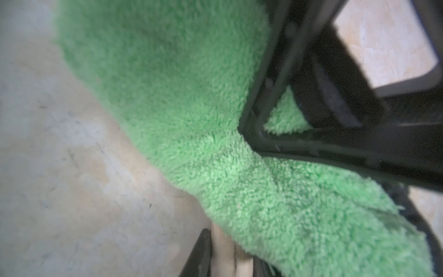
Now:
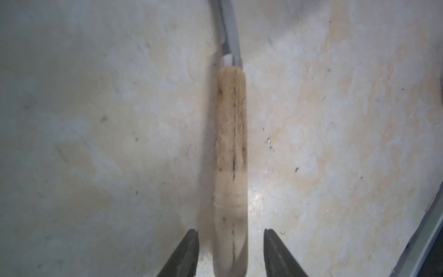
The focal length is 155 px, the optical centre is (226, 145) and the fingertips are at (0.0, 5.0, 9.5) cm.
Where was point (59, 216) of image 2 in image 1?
[62, 230]
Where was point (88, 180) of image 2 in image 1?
[98, 189]
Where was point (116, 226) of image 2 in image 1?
[125, 244]
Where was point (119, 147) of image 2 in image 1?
[135, 155]
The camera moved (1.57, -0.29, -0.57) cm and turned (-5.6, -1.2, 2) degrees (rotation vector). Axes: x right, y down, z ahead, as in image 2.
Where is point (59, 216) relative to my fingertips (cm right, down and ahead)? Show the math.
In image 1: (62, 230)
Lens distortion: small
With the camera's turn undone = (62, 230) rotated by (5.6, 1.2, -2) degrees = (79, 215)
Parallax in x = 79 − 59 = 20 px
Pixels from centre = 79 − 226 = -147 px
Depth = (focal length × move right − pixels from centre × move ahead) / parallax = (155 × 1.57 − (-147) × (-0.57)) / 20 = (243.35 − 83.79) / 20 = 159.56 / 20 = 8.0 cm
Right of the camera ≈ -8.7 cm
Down from the camera ≈ 3.4 cm
Offset = (right, down, depth) − fingertips = (-8.7, 3.4, 8.0) − (0.0, 5.0, 9.5) = (-8.7, -1.6, -1.5) cm
Between the fingers? no
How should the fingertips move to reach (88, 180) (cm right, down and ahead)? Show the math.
In image 1: (98, 189)
Lens distortion: small
With the camera's turn undone = (98, 189) rotated by (5.6, 1.2, -2) degrees = (108, 177)
Parallax in x = 108 − 88 = 20 px
Pixels from centre = 108 − 226 = -118 px
Depth = (focal length × move right − pixels from centre × move ahead) / parallax = (155 × 1.57 − (-118) × (-0.57)) / 20 = (243.35 − 67.26) / 20 = 176.09 / 20 = 8.8 cm
Right of the camera ≈ -7.9 cm
Down from the camera ≈ 1.8 cm
Offset = (right, down, depth) − fingertips = (-7.9, 1.8, 8.8) − (0.0, 5.0, 9.5) = (-7.9, -3.2, -0.7) cm
Between the fingers? no
